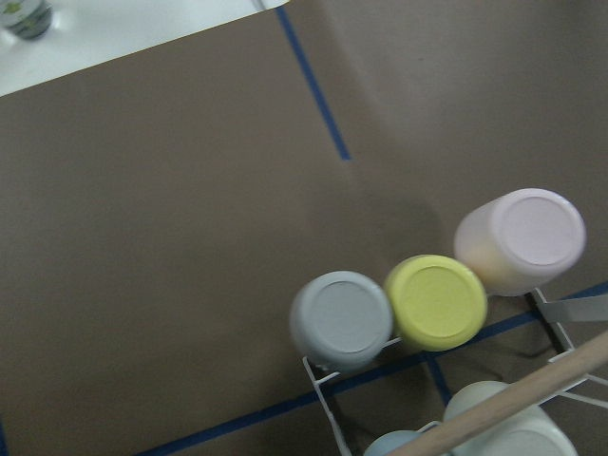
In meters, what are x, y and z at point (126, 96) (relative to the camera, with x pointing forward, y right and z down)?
(0.469, -0.189, -0.143)

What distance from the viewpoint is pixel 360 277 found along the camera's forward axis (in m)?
0.277

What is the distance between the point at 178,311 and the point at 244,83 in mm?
246

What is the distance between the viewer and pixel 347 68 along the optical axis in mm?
473

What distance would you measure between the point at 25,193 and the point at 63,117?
88mm

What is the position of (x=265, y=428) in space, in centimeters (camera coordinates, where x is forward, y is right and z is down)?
(40.3, -3.6, 18.1)

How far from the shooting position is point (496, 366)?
0.412m

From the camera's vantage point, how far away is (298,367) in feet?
1.356

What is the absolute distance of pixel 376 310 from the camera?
0.269 meters

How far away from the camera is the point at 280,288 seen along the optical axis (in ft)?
1.405

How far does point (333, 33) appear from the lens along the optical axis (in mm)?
481

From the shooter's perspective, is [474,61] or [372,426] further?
[474,61]

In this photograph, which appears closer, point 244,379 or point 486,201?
point 244,379

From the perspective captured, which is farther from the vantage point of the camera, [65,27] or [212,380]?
[65,27]

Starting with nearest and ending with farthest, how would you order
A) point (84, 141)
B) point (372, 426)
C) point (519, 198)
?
point (519, 198) < point (372, 426) < point (84, 141)

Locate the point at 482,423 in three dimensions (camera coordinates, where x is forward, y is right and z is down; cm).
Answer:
(23.9, 9.6, 10.5)

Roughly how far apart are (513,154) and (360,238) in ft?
0.596

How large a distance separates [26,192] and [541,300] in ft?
1.697

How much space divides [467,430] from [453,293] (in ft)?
0.252

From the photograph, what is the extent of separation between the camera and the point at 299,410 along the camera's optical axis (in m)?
0.406

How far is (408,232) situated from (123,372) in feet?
0.997

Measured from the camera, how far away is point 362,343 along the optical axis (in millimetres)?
264

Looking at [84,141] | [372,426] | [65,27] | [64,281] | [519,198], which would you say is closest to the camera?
[519,198]
